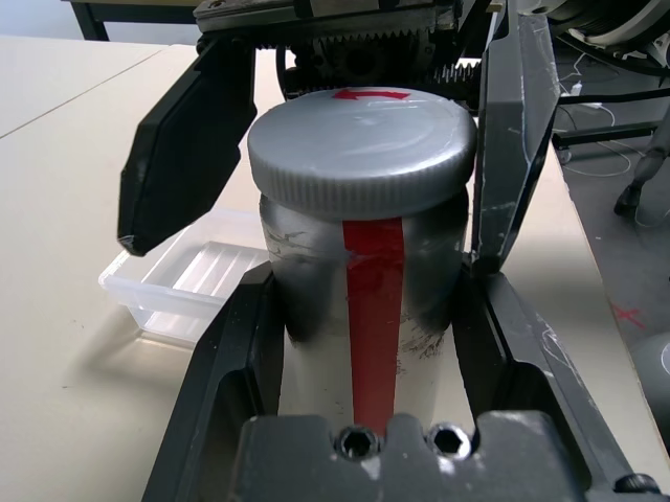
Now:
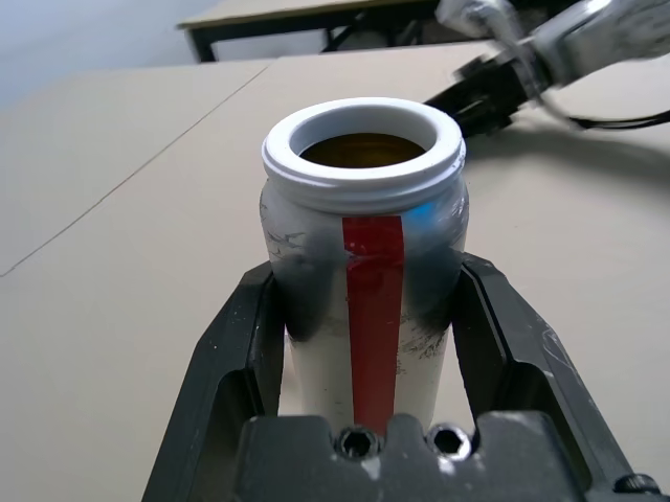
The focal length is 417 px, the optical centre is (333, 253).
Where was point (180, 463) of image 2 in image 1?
on the gripper
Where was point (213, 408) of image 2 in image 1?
on the gripper
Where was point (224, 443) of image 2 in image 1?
on the gripper
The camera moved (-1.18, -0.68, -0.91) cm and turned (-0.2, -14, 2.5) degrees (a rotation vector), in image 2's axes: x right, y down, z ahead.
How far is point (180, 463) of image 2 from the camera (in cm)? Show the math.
Same point in image 1: it moves with the camera, so can't triangulate
Depth by eye ≈ 6.6 cm
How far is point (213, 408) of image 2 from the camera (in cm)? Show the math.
Same point in image 1: it moves with the camera, so can't triangulate
Depth by eye ≈ 7.4 cm
